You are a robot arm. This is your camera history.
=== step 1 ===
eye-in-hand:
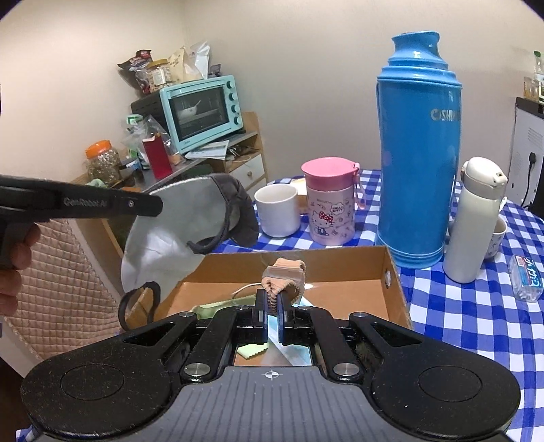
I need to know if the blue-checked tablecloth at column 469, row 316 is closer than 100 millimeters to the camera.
No
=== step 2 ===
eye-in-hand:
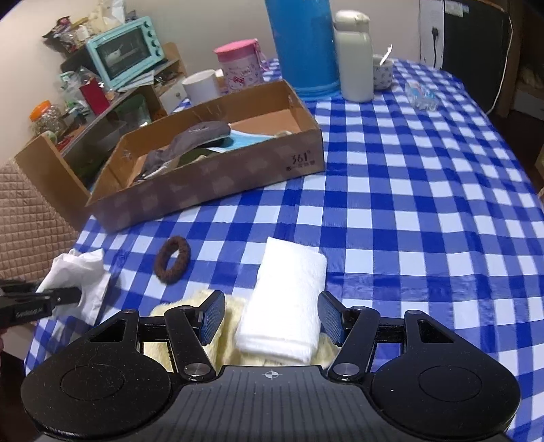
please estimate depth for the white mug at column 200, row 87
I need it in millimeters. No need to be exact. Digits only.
485
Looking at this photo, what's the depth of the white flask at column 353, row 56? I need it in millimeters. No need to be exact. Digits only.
356
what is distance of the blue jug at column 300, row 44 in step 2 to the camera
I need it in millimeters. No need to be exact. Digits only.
375
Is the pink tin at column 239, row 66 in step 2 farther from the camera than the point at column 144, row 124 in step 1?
No
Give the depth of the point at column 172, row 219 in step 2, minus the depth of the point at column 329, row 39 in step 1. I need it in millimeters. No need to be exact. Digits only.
-468
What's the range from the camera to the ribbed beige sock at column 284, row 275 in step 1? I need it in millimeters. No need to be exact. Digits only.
156
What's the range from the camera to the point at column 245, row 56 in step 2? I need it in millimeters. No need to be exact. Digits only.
428
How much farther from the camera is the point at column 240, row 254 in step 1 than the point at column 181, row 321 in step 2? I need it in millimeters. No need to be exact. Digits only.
285
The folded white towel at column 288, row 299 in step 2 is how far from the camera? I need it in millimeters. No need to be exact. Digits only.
172
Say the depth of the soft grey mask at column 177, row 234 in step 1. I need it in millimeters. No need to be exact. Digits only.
218
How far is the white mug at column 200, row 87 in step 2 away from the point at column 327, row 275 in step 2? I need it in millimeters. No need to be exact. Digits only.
494
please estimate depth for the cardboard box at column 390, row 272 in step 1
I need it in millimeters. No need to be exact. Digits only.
300
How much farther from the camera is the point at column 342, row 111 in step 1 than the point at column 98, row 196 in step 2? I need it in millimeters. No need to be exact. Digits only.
651
